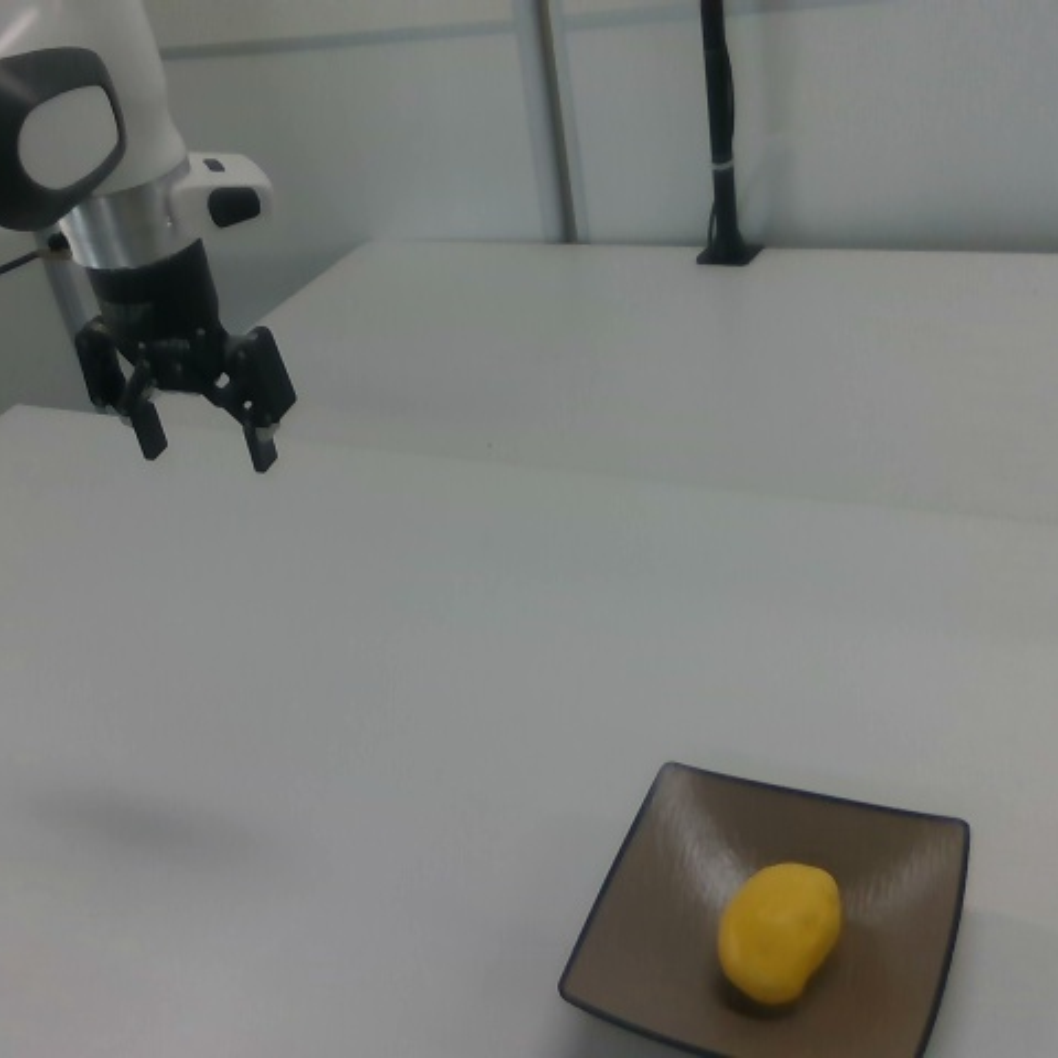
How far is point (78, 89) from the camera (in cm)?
70.9
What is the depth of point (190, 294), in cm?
84.5
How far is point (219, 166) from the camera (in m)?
0.838
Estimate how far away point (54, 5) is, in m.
0.716
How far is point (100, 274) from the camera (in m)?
0.840
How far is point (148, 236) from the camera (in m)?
0.805
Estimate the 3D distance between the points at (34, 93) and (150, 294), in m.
0.164
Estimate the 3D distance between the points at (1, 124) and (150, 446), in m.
0.311
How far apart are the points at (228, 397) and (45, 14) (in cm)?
26.4
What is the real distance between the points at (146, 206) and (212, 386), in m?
0.133
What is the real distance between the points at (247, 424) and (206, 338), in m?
0.065
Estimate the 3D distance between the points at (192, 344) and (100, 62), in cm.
19.3
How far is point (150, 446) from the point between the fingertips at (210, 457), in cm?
4.5
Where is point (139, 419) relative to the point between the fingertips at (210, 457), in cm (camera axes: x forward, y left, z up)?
-0.8, 4.8, 2.6
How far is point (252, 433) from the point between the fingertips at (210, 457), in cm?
5.9
